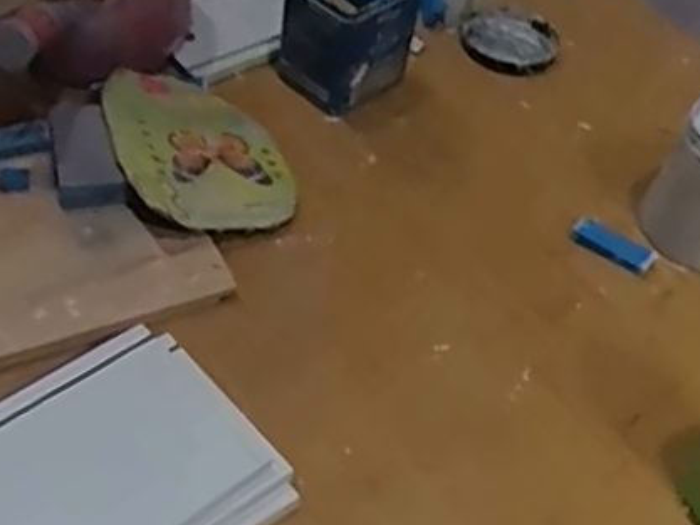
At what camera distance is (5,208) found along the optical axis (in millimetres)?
850

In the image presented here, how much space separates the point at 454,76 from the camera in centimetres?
101.3

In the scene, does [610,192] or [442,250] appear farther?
[610,192]

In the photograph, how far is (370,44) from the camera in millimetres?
900

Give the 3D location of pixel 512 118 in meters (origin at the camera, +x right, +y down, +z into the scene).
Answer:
(0.156, -0.138, 0.984)

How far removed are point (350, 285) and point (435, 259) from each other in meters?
0.08

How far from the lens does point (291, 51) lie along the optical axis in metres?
0.94

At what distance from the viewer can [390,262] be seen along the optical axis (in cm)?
82.8

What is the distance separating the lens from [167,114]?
87.8 centimetres

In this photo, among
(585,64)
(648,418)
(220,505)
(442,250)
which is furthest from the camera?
(585,64)

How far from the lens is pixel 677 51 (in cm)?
104.9

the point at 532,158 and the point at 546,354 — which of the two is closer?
the point at 546,354

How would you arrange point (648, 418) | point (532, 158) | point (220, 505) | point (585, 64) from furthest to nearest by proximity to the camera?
point (585, 64) > point (532, 158) > point (648, 418) > point (220, 505)

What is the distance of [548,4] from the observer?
110.0cm

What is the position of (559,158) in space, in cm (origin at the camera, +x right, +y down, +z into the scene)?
(19.5, -9.7, 95.9)

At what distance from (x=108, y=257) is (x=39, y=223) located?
0.269 feet

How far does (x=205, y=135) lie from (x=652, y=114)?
441mm

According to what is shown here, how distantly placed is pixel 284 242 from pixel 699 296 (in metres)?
0.34

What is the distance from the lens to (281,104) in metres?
0.94

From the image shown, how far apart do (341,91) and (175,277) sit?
25.1 cm

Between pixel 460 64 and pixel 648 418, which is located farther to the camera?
pixel 460 64

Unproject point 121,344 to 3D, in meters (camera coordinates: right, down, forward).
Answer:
(-0.162, 0.058, 0.716)

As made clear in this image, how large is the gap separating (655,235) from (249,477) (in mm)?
427
